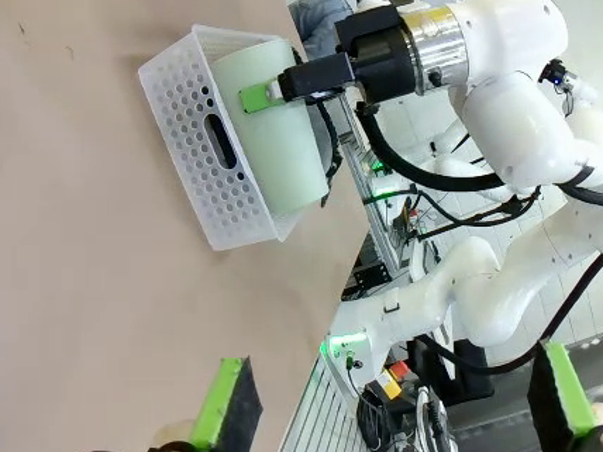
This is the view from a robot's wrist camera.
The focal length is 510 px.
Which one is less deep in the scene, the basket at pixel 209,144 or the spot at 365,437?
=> the basket at pixel 209,144
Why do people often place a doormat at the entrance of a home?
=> A doormat allows people to wipe dirt and moisture from their shoes before entering.
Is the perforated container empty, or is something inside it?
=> The container holds a pale green cylindrical object.
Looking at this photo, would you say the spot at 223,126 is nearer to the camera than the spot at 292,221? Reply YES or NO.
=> YES
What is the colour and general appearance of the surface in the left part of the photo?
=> A plain, beige-pink surface
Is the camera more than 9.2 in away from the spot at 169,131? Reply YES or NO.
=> YES
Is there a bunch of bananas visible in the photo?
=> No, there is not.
